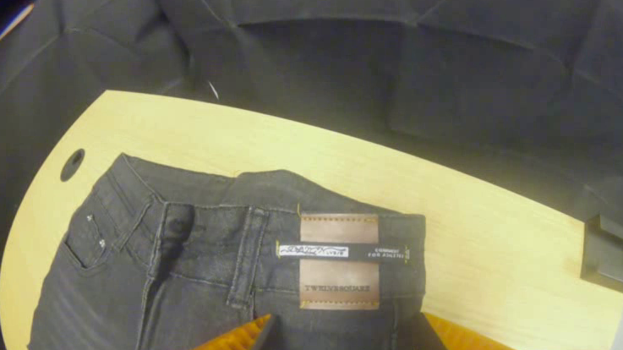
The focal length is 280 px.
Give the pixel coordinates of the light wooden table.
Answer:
(496,238)

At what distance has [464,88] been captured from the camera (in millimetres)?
466

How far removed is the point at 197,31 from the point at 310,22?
0.940ft

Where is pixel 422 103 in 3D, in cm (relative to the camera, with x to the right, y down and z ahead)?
(23.8, -18.7, 54.8)

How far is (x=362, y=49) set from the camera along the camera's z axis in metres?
0.470

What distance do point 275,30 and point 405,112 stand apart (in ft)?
1.154

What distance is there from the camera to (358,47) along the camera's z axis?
1.540 feet

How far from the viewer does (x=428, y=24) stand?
1.229 feet

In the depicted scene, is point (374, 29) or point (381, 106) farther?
point (381, 106)

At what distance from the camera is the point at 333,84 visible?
57.2cm

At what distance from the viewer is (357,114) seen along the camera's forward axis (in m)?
0.640

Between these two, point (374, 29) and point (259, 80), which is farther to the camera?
point (259, 80)

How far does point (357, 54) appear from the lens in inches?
19.09

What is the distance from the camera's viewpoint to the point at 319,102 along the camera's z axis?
63.8cm

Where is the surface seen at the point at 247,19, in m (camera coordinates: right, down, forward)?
(-0.142, -0.368, 0.467)

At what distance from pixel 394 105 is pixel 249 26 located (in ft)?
1.235

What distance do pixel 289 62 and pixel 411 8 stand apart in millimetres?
285
